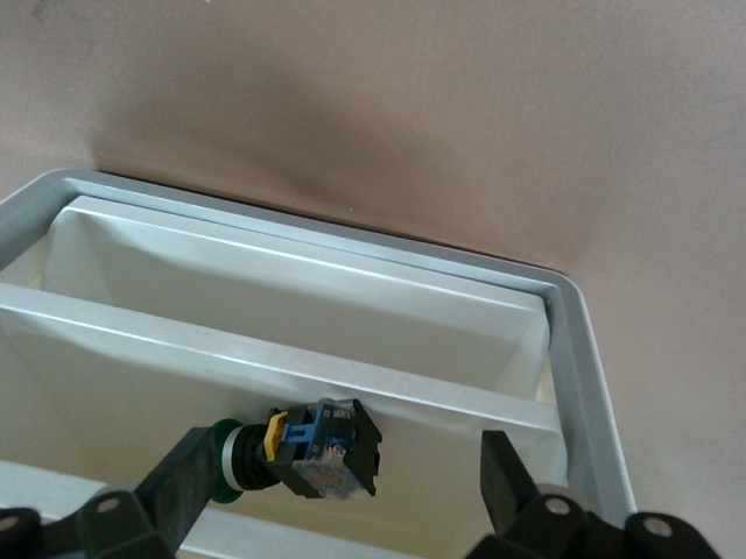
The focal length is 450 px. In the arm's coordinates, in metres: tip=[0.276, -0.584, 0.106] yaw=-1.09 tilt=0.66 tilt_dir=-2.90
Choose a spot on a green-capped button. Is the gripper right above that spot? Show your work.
Green-capped button: at (307, 448)
Where the gripper would land: (348, 455)
Error right in the picture ≈ -0.021 m
Error up in the picture ≈ -0.021 m
Picture right, in the arm's axes = (cos(yaw), sin(yaw)) = (cos(-1.09), sin(-1.09)) = (0.462, -0.887)
Picture up, in the arm's axes = (-sin(yaw), cos(yaw)) = (0.887, 0.462)
Move = error right × picture right + error up × picture up = -0.021 × (0.462, -0.887) + (-0.021) × (0.887, 0.462) = (-0.028, 0.009) m
Target = tip + move = (0.276, -0.584) + (-0.028, 0.009) = (0.248, -0.575) m
Length of the move = √((-0.028)² + 0.009²) = 0.029 m
Lined up (within 0.02 m)? 0.029 ≥ 0.02, so no
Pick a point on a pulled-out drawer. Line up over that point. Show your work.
Pulled-out drawer: at (349, 247)
Where the gripper would land: (348, 455)
Error right in the picture ≈ -0.022 m
Error up in the picture ≈ 0.017 m
Picture right, in the arm's axes = (cos(yaw), sin(yaw)) = (cos(-1.09), sin(-1.09)) = (0.462, -0.887)
Picture up, in the arm's axes = (-sin(yaw), cos(yaw)) = (0.887, 0.462)
Move = error right × picture right + error up × picture up = -0.022 × (0.462, -0.887) + 0.017 × (0.887, 0.462) = (0.005, 0.027) m
Target = tip + move = (0.276, -0.584) + (0.005, 0.027) = (0.281, -0.557) m
Length of the move = √(0.005² + 0.027²) = 0.027 m
Lined up before moving (within 0.02 m)? 0.027 ≥ 0.02, so no
